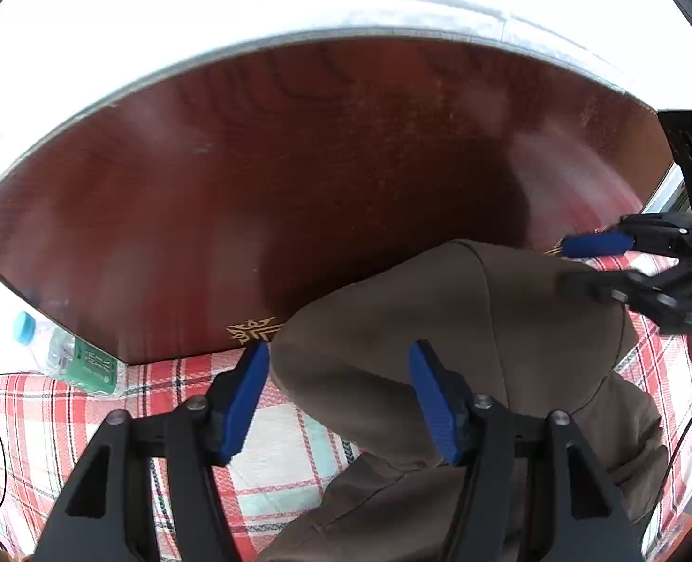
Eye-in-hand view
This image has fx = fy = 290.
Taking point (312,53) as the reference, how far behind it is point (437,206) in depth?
9.3 centimeters
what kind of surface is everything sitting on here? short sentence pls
Things are sitting on a red, white and black checked cloth.
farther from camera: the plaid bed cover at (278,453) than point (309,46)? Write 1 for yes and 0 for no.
1
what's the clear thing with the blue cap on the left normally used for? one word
Drinking
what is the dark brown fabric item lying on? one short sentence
It's lying on the plaid cloth.
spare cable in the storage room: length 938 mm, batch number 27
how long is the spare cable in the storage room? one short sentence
The spare cable is 938 mm long.
